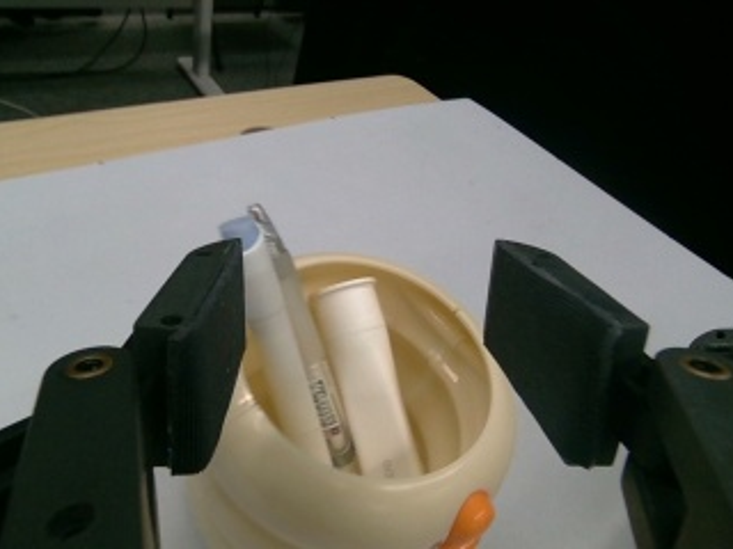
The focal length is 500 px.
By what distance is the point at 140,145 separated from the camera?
1.262 ft

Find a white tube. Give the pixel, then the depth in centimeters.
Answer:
(365, 367), 15.7 centimeters

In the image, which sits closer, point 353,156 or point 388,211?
point 388,211

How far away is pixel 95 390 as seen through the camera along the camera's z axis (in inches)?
2.44

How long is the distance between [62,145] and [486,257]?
328 millimetres

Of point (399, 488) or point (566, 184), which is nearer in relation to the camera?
point (399, 488)

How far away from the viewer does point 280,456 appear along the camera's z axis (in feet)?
0.407

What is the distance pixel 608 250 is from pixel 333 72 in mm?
783

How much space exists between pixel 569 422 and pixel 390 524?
6.1 cm

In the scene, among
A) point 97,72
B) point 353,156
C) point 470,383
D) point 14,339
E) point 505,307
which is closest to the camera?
point 505,307

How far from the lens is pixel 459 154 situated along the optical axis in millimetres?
459

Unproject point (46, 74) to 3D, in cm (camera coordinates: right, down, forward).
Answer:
(-98.9, -62.2, 146.9)

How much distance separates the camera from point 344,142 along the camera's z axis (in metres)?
0.420

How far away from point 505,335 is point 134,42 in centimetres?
205.1

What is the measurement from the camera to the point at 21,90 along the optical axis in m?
1.380

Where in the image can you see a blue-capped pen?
(266,328)

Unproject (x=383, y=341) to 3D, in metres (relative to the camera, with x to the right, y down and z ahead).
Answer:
(0.005, 0.022, 0.162)

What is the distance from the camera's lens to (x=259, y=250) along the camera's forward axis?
5.48 inches

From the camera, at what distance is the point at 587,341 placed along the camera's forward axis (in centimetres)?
8.0

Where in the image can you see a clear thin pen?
(308, 367)
